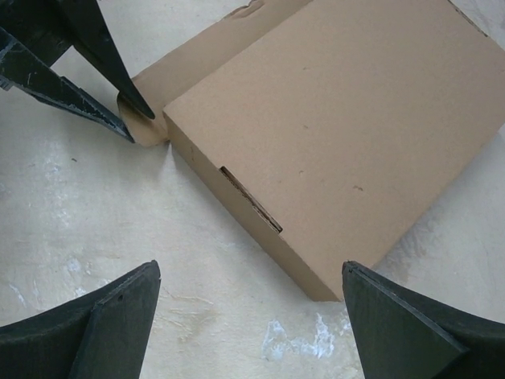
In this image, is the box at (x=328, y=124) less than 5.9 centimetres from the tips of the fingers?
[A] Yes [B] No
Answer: B
